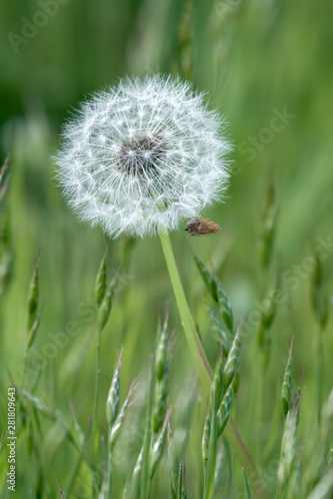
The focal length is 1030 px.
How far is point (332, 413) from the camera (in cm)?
25.5
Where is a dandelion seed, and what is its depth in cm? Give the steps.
Location: (143, 157)
Opposite edges: (63, 189), (223, 125)
Size in pixels = sqrt((223 - 63)^2 + (189 - 125)^2) = 172 px
Real size: about 4.8 cm
Distance = focal length * real size / size in pixels = 1030 * 4.8 / 172 = 28.7 cm
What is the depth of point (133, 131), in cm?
28.5
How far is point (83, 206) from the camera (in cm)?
28.4
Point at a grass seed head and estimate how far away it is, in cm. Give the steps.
Location: (114, 394)
Opposite edges: (109, 425), (121, 350)
Size in pixels = sqrt((121 - 109)^2 + (425 - 350)^2) = 76 px
Real size: about 1.8 cm
Distance = focal length * real size / size in pixels = 1030 * 1.8 / 76 = 24.4 cm
